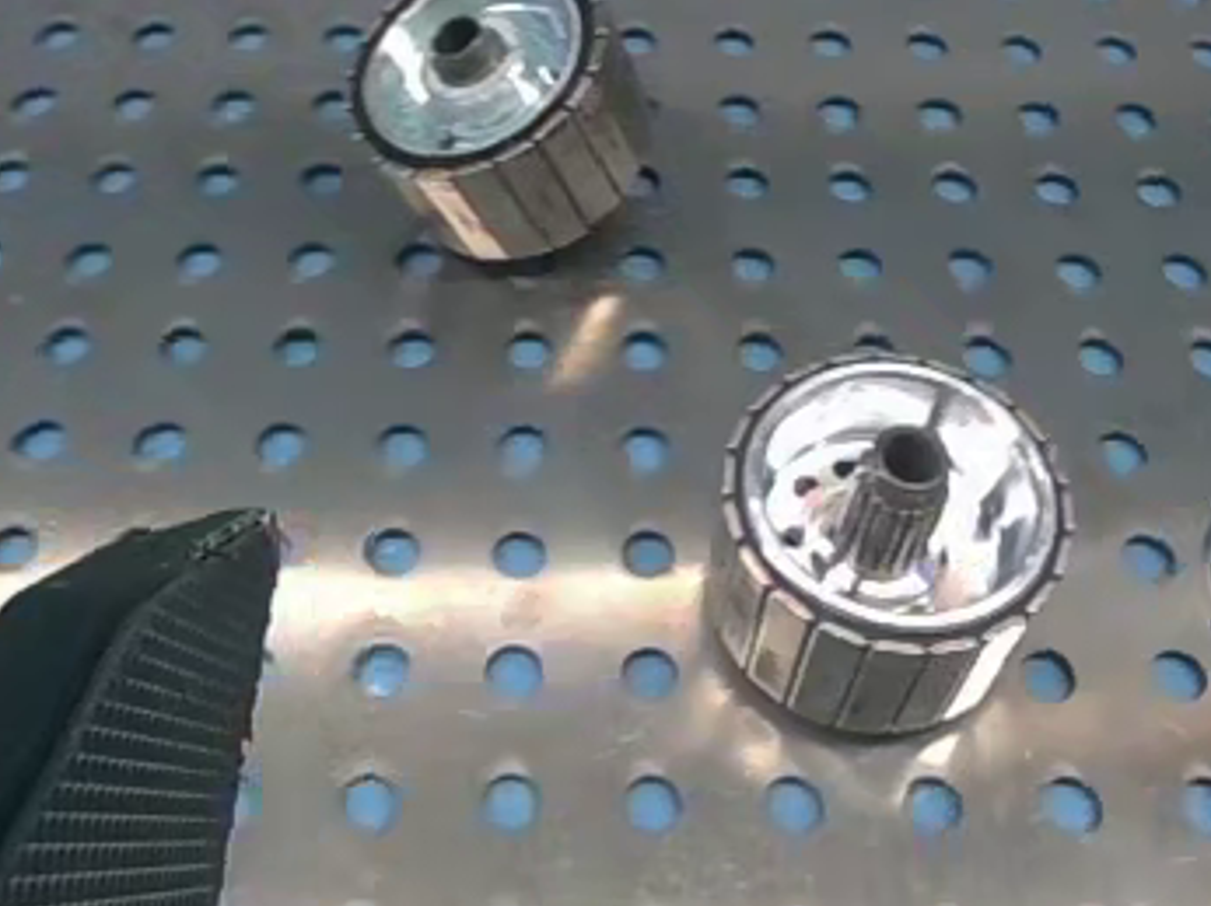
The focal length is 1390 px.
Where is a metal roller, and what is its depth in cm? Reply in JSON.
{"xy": [502, 106], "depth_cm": 20.9}
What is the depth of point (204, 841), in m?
0.087
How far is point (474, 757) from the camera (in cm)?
18.0
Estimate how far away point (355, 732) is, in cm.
18.2
